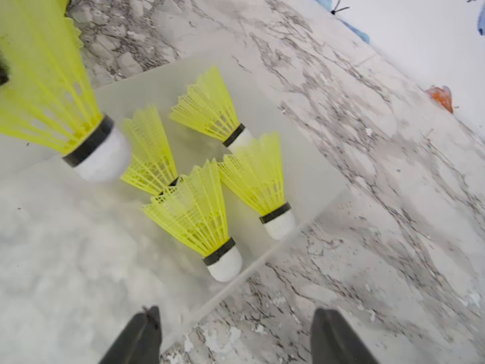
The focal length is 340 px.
Across and up/down, how far is the neon yellow shuttlecock at x=41, y=107 from where the TCP is pointing? Left 61 mm / up 48 mm.
Let me know the depth of the stray shuttlecock at x=253, y=176. 263 mm.
left shift needed to align gripper with the stray shuttlecock at x=253, y=176? No.
How far forward is the neon yellow shuttlecock at x=41, y=107, measured from the fingertips along where the gripper points? 39 mm.
